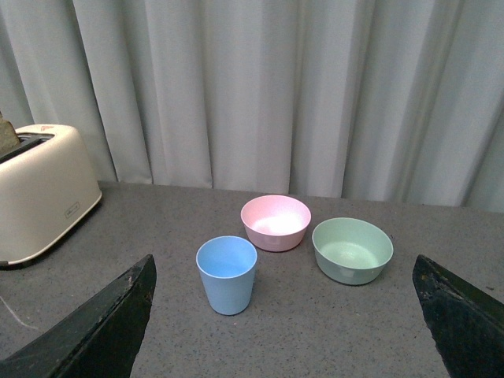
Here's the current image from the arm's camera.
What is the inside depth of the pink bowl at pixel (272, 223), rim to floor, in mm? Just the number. 44
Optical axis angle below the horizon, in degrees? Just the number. 30
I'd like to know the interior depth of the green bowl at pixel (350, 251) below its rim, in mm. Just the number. 43
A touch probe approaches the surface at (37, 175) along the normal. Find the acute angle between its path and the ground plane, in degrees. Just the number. 4
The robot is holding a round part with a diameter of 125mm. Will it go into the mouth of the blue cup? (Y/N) N.
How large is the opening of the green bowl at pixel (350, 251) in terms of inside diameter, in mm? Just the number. 111
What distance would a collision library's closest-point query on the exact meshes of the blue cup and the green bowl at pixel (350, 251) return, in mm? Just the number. 96
